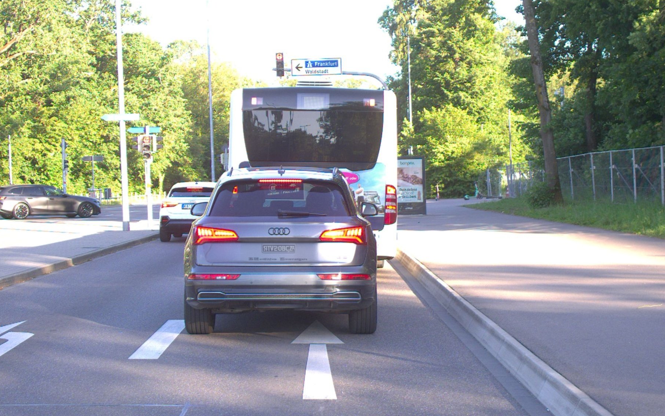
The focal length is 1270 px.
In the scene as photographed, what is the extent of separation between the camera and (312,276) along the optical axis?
11568 mm

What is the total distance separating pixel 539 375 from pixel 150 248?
19.9 metres

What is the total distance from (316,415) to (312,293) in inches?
129

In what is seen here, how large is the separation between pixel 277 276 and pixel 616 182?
127 ft

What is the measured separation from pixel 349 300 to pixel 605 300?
3.48m

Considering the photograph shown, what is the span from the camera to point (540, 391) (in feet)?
29.8

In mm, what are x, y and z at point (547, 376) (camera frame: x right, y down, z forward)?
(1552, 1204, 9130)

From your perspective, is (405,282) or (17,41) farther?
(17,41)

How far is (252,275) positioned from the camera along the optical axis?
11.5 metres

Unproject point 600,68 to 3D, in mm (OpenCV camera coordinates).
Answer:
(11060, -5708, 52232)

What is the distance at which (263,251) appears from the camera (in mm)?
11679

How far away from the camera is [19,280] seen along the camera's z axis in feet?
59.9

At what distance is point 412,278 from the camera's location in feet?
64.0

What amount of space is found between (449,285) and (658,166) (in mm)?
30398

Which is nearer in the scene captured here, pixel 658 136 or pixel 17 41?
pixel 658 136

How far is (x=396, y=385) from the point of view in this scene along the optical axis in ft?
30.8

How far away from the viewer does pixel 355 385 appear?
371 inches

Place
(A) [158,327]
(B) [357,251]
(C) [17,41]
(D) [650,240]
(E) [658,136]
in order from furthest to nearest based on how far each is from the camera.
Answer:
(C) [17,41]
(E) [658,136]
(D) [650,240]
(A) [158,327]
(B) [357,251]

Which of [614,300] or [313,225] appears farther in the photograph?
[614,300]

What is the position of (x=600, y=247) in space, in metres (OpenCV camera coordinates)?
(4.78, 0.70, 22.58)

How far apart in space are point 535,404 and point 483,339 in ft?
11.4

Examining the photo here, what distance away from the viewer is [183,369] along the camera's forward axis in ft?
33.3

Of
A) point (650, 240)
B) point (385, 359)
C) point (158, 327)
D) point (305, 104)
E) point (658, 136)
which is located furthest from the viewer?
point (658, 136)
